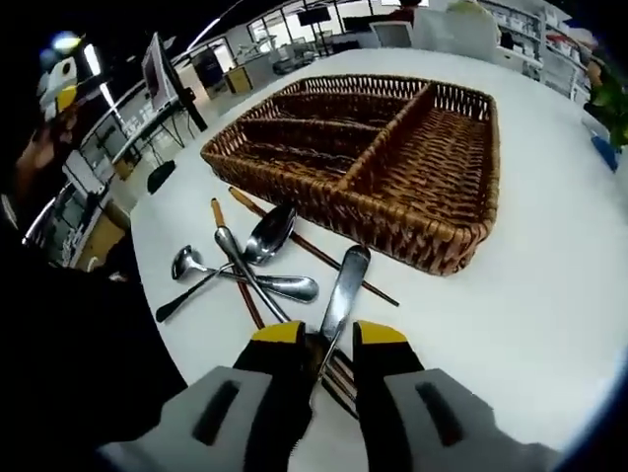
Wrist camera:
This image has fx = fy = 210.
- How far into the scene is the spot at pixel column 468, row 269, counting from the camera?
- Roughly 12.1 cm.
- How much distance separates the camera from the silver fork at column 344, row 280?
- Roughly 14.0 cm.
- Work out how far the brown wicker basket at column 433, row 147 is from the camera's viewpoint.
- 18.8 cm.
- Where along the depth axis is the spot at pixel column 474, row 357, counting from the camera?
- 8.8 cm from the camera.
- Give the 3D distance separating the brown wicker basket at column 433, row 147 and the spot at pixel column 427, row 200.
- They're about 8.2 cm apart.
